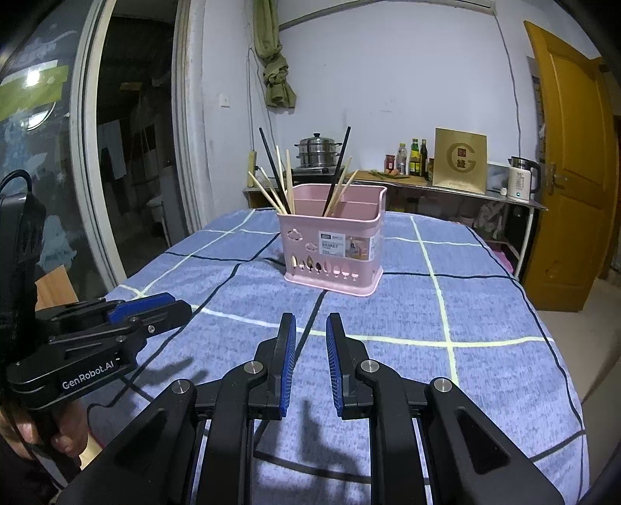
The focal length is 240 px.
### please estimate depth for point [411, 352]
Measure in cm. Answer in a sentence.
The camera is 22.6 centimeters from point [411, 352].

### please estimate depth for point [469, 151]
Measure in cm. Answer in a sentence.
The camera is 89.3 centimeters from point [469, 151].

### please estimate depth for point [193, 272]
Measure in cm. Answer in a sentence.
The camera is 41.7 centimeters from point [193, 272].

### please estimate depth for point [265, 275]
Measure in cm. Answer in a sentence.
The camera is 39.3 centimeters from point [265, 275].

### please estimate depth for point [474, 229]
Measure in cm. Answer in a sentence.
The camera is 129.4 centimeters from point [474, 229].

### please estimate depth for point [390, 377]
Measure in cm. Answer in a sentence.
The camera is 7.1 centimeters from point [390, 377].

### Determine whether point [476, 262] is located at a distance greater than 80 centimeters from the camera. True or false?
False

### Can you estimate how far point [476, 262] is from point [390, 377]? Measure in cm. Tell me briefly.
Estimated: 43.1 centimeters.

